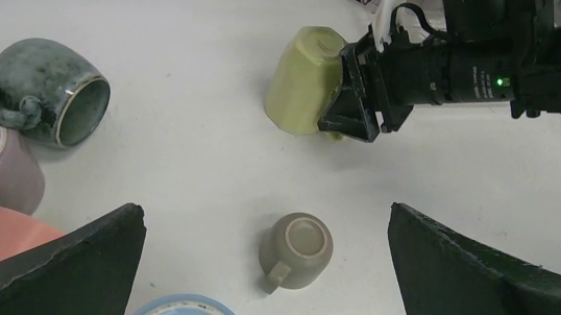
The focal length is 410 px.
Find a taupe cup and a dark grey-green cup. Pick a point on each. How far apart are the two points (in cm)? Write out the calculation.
Taupe cup: pixel (295, 250), depth ≈ 36.5 cm
Dark grey-green cup: pixel (41, 89), depth ≈ 35.1 cm
Gap in the image plane ≈ 26.3 cm
Depth gap = 36.5 − 35.1 = 1.4 cm
Distance = √(gap in the image plane² + depth gap²) = √(26.3² + 1.4²) = 26.3 cm
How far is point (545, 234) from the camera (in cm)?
50.4
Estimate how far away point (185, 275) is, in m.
0.383
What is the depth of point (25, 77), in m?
0.348
